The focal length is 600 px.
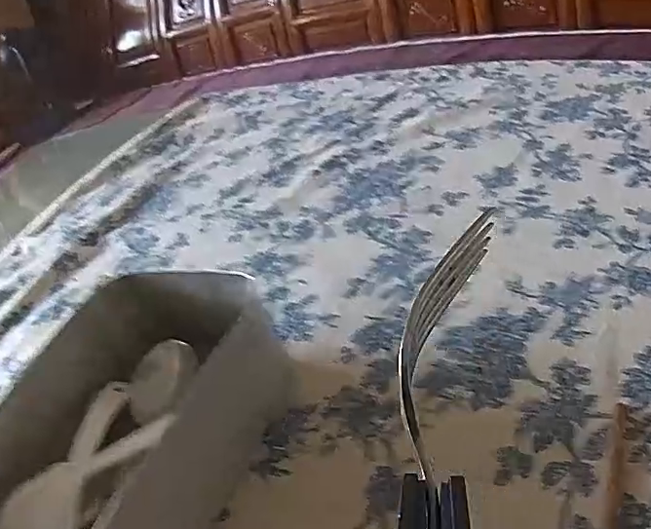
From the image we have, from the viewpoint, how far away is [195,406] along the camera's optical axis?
0.750 feet

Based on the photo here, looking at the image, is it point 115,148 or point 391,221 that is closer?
point 391,221

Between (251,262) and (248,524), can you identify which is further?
(251,262)

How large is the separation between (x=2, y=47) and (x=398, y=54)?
1336 mm

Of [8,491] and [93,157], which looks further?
[93,157]

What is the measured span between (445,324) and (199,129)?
1.681 ft

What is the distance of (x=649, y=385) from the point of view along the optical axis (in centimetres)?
22.5

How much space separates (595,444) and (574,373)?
0.041 metres

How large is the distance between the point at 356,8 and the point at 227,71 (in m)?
0.387

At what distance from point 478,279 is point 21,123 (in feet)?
6.258

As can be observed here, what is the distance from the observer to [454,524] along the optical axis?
9.6 centimetres

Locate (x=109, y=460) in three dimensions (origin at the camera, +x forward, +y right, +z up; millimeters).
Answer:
(260, -104, -87)

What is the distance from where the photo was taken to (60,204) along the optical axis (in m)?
0.672

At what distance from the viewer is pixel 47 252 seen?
0.567 meters

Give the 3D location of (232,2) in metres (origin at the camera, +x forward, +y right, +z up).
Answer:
(1.526, -0.275, 0.717)

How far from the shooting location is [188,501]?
0.223 metres

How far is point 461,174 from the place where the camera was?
0.425 meters

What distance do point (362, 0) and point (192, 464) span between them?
52.10 inches

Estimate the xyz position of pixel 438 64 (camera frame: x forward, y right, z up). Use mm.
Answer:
(1062, 196, 375)

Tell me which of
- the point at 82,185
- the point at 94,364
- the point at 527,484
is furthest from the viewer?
the point at 82,185

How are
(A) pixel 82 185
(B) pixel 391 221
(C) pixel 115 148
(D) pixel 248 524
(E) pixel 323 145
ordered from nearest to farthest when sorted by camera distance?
(D) pixel 248 524, (B) pixel 391 221, (E) pixel 323 145, (A) pixel 82 185, (C) pixel 115 148

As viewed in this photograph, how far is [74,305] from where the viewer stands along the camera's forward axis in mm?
449

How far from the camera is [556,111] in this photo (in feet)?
1.584
